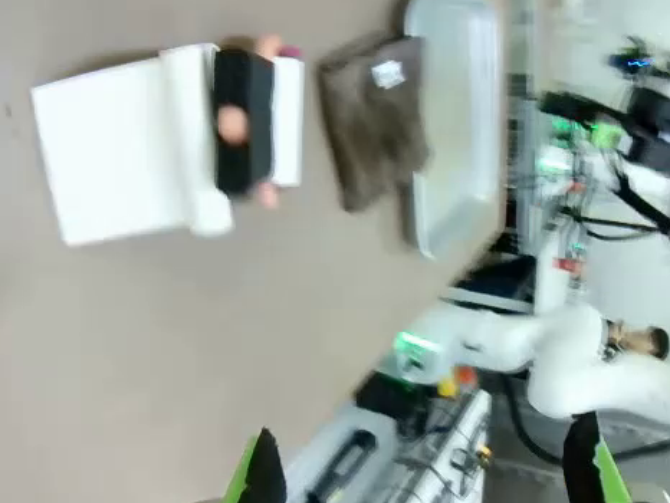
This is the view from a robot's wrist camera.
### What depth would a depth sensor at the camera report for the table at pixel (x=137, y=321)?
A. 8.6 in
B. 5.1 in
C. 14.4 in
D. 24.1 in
C

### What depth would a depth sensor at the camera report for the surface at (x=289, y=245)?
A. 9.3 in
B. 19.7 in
B

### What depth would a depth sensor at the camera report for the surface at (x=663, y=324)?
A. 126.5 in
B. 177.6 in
A

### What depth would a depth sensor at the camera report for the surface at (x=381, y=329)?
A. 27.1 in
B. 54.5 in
A

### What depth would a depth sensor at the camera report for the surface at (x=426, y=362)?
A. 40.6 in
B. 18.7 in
A

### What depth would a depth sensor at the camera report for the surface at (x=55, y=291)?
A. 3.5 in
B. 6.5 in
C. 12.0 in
C

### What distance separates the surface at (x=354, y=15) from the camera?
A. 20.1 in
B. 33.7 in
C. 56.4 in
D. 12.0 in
A

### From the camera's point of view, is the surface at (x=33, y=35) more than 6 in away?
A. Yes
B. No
A

